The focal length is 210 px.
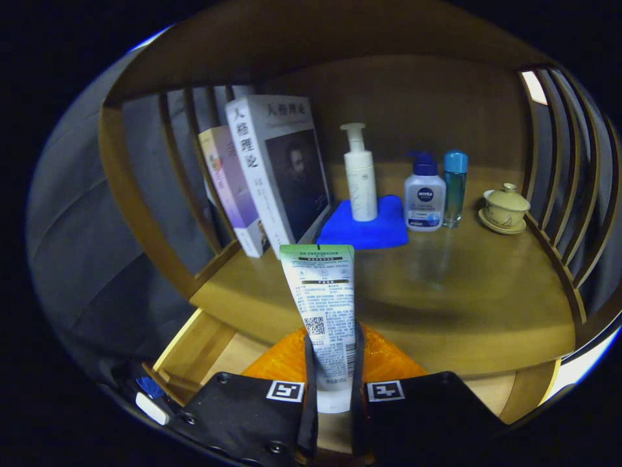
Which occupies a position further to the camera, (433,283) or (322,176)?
(322,176)

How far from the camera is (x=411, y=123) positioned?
0.982 feet

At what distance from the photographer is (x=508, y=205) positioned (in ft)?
0.68

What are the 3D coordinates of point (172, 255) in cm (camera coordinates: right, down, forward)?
(-20.3, 3.4, 25.8)

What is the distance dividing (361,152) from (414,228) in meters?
0.15

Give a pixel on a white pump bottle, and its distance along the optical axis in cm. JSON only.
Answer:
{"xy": [361, 175], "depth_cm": 29.9}

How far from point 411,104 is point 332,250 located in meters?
0.35

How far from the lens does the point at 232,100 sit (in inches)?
11.98

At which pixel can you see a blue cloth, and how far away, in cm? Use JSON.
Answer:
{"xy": [371, 230], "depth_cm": 29.5}

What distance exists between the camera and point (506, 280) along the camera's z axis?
168 mm

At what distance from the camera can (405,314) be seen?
18.6cm

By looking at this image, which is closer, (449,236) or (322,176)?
(449,236)

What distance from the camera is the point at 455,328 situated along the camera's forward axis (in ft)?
0.49

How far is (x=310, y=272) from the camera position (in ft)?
0.36

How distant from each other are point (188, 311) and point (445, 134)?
104.6 centimetres

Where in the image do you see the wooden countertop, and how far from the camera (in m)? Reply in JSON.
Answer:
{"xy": [475, 305], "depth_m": 0.162}

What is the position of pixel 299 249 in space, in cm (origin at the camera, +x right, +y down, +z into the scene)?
(-0.7, 1.0, 11.4)

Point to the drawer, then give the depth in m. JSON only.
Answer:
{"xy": [196, 350], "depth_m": 0.254}

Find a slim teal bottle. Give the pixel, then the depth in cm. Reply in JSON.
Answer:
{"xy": [454, 188], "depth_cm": 25.2}

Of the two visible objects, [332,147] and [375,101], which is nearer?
[375,101]

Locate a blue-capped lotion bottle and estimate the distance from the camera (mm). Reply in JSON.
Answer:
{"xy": [424, 194], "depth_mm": 262}

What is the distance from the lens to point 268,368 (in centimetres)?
8.1

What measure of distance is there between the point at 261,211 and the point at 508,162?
44.1 cm
